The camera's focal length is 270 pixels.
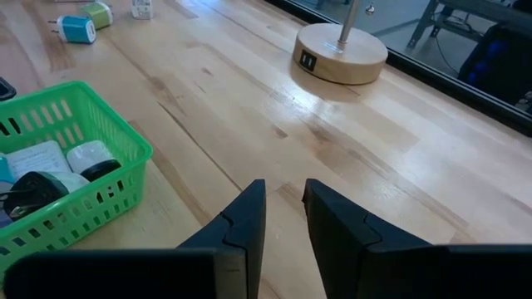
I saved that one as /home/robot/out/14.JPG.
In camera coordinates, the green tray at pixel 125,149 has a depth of 202 mm.
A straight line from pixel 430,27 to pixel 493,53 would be 903 mm long.
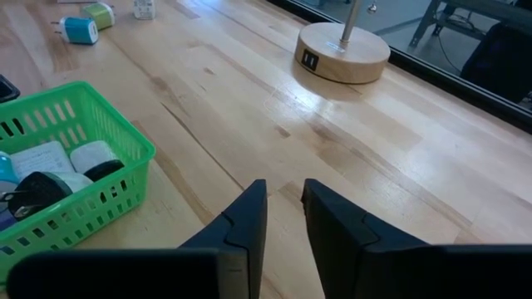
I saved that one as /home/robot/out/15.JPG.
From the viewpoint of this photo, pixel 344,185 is 254 mm away.
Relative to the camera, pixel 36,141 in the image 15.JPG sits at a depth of 216 mm.
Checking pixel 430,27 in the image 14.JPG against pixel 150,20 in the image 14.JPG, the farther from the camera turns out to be pixel 430,27 in the image 14.JPG.
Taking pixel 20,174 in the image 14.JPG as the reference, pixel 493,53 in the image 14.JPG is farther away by 1979 mm.
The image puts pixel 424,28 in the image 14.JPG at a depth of 2831 mm.
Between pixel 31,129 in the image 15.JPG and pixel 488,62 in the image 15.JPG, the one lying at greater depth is pixel 488,62 in the image 15.JPG.
